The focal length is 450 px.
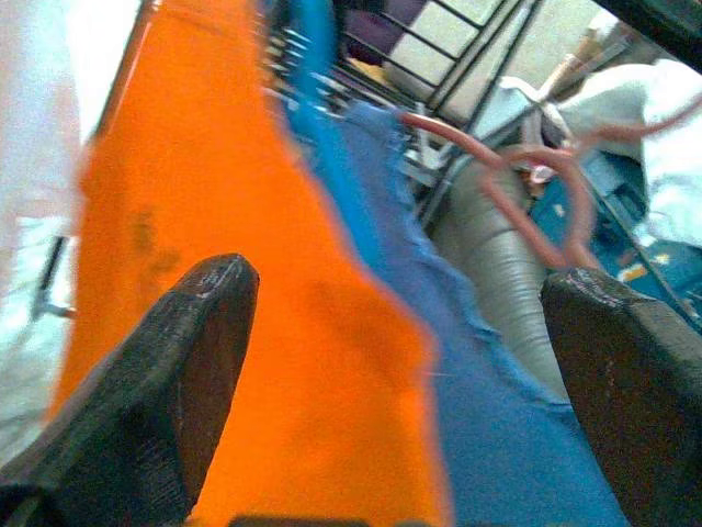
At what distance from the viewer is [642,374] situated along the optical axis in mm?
69

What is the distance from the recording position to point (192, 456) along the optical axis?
0.070m

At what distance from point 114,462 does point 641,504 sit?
0.078 m

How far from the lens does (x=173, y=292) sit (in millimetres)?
78

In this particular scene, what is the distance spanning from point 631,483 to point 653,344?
24 mm

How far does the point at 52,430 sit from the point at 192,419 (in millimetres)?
19

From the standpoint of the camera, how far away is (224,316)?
0.266 feet

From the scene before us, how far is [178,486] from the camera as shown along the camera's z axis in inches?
2.61

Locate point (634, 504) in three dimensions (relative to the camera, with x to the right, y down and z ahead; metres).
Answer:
(0.046, 0.040, 0.071)

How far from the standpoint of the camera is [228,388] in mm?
86

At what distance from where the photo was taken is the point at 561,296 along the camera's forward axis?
0.093m

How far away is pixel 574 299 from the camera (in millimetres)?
88

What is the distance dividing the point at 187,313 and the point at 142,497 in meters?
0.026

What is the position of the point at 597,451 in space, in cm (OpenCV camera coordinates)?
(4.5, 3.5, 8.1)

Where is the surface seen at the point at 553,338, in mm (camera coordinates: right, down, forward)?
(45, 18, 98)

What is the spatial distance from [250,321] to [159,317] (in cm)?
3.2

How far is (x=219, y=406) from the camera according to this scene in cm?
8.1
